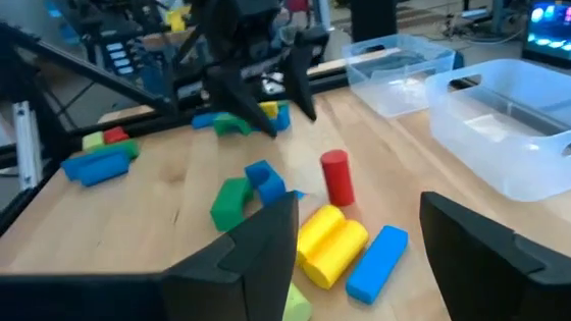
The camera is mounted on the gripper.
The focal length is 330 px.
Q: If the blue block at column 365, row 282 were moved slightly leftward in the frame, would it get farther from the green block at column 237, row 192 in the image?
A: no
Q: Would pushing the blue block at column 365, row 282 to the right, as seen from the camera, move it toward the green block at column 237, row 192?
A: no
